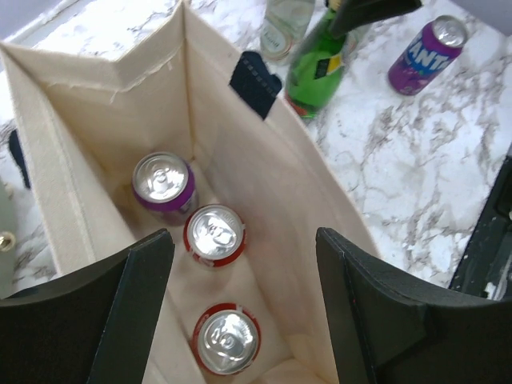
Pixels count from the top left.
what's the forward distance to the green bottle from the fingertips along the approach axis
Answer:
25.6 cm
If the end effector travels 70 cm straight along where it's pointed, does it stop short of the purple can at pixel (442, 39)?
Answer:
nope
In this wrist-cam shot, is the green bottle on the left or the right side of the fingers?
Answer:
right
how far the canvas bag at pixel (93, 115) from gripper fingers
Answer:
17.8 cm
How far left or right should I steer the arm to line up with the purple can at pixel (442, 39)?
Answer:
right: 26.1 cm
